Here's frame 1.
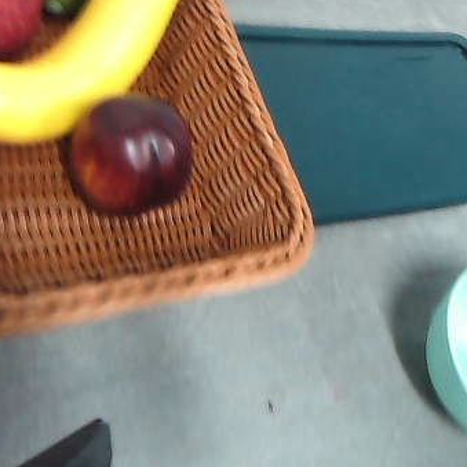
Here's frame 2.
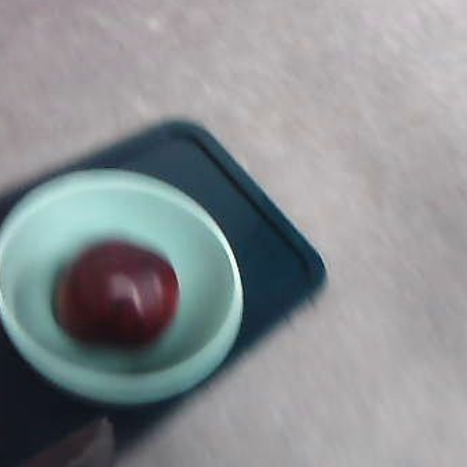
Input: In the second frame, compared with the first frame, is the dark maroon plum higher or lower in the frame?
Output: lower
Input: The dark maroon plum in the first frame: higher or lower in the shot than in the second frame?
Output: higher
